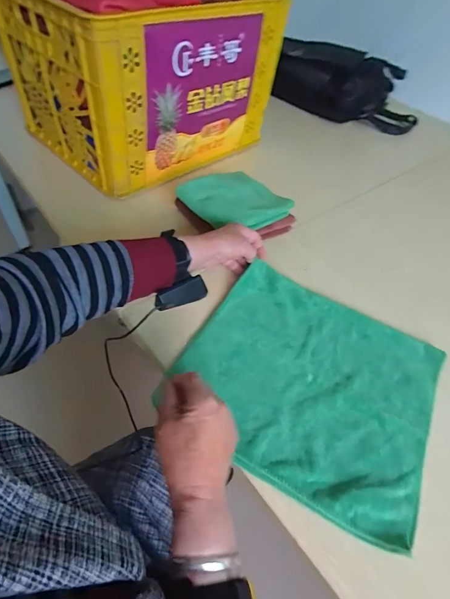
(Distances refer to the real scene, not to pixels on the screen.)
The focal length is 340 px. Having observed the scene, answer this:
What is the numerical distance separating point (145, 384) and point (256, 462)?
0.844 feet

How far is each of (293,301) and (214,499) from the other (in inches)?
13.46

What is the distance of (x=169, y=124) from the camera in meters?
0.68

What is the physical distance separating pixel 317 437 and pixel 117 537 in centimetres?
26.6

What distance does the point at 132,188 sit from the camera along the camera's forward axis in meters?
0.73

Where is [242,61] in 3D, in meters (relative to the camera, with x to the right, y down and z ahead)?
(0.034, -0.502, 0.745)

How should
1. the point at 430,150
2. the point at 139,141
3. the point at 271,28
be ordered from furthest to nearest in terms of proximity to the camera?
the point at 430,150 → the point at 271,28 → the point at 139,141

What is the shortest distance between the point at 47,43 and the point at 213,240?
1.605 feet

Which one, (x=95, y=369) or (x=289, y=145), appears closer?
(x=95, y=369)

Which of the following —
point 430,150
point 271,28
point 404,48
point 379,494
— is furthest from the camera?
point 404,48

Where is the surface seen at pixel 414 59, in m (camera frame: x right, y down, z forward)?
(0.728, -0.928, 1.408)

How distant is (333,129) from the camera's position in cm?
113.0

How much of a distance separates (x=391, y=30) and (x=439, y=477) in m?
1.56

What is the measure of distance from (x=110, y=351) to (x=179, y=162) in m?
0.46

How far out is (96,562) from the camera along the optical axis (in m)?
0.19

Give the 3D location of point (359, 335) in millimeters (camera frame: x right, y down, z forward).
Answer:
(203, 55, 532)

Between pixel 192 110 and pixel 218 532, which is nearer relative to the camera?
pixel 218 532

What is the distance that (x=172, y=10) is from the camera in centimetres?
56.4

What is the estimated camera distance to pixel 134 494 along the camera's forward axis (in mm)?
455

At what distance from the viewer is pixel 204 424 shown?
299 mm

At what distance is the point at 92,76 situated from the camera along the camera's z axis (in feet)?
1.81

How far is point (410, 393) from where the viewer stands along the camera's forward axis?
1.562ft
